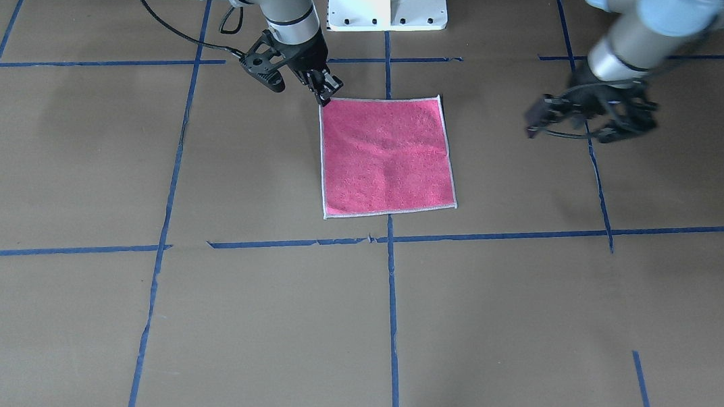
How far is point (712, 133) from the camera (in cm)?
96.1
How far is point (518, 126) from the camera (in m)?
0.947
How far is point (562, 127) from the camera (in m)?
0.954
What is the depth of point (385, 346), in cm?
75.9
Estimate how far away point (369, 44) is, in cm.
101.2
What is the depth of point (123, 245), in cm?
81.1
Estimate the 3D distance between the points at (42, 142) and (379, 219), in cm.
65.7
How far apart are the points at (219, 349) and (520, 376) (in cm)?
48.7
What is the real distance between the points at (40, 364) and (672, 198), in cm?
111.5
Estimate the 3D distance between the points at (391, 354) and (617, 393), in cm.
36.5
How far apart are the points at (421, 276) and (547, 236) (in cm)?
24.1
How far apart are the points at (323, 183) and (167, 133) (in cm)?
32.6
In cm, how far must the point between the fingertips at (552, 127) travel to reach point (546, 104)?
11.8
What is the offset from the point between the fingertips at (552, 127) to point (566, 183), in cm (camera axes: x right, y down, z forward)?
5.5, 9.4, 10.2
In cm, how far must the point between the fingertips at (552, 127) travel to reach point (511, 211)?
17.6
